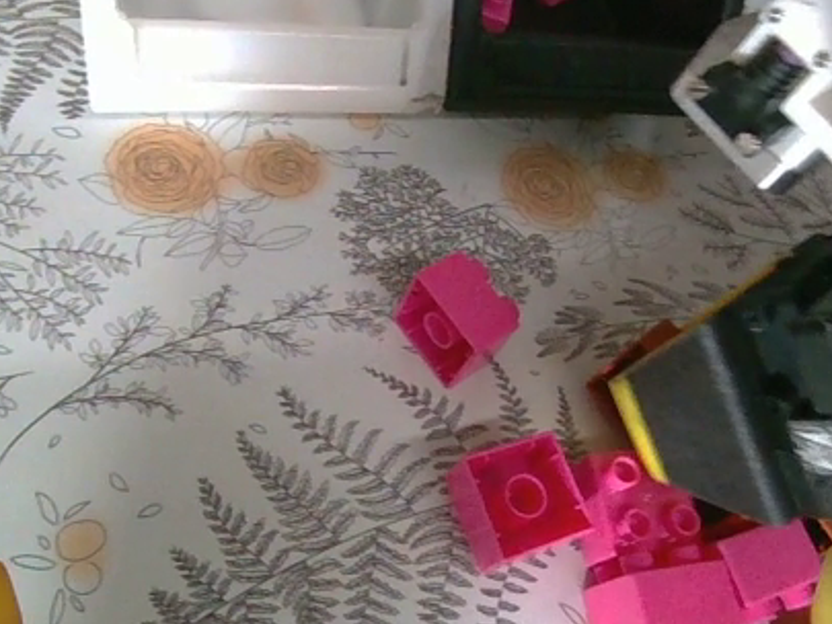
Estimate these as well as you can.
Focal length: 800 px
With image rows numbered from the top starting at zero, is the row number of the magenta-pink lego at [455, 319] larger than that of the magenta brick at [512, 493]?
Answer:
no
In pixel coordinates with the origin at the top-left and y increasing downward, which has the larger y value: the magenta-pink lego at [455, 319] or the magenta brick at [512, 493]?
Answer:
the magenta brick
